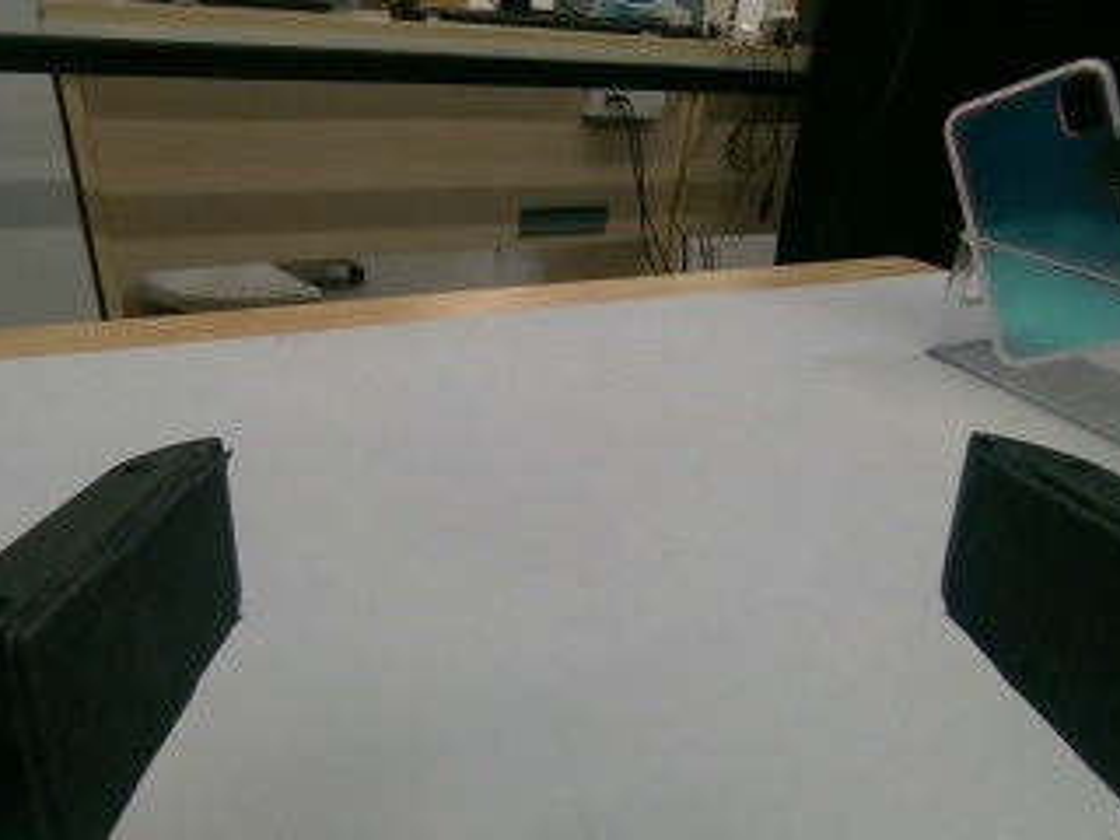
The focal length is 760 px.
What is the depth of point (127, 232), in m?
1.297
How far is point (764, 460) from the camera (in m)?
0.331
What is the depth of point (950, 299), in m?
0.436
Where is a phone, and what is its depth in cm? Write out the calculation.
Location: (1055, 236)
Edges: (1021, 80), (1082, 350)
Size in the image = sqrt((1082 - 1021)^2 + (350 - 80)^2) = 277 px
True size: about 14.3 cm
Depth = focal length * true size / size in the image = 760 * 14.3 / 277 = 39.2 cm
